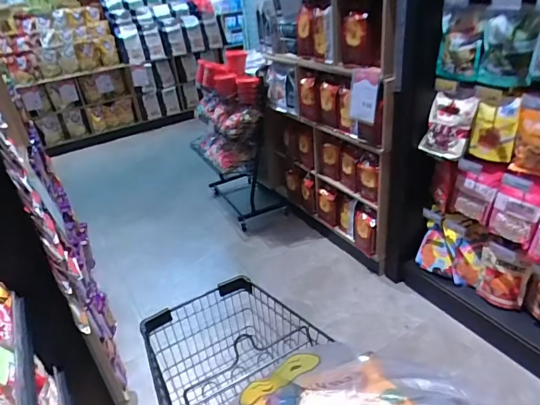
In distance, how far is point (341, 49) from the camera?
67.61 inches

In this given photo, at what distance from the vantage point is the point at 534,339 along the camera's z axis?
1.57 meters

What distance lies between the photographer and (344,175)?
2156 mm

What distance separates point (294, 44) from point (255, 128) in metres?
0.58

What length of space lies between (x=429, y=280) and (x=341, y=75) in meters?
1.09

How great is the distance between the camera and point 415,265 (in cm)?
208.3

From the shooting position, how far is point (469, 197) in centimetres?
170.1

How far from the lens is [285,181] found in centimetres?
277.8

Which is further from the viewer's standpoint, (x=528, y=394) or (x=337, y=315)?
(x=337, y=315)

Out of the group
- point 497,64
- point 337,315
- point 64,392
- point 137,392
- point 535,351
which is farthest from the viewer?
point 337,315

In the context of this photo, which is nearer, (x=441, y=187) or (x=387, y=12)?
(x=387, y=12)

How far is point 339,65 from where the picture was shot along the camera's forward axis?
1786 millimetres

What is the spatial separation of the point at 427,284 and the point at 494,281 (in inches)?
13.45

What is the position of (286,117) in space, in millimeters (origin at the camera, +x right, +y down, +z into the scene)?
(100, -499, 2378)

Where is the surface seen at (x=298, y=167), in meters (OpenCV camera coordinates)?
(0.189, -0.228, 2.647)

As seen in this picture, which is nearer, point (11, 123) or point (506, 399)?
point (11, 123)

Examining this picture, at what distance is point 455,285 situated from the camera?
6.267 feet

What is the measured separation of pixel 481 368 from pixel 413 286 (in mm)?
530

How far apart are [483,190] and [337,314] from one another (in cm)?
89.9

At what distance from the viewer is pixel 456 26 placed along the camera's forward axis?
4.658 ft

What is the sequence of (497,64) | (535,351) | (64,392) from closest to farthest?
(64,392) < (497,64) < (535,351)

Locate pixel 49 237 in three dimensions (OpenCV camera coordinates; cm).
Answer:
(-56.7, 9.1, 104.2)
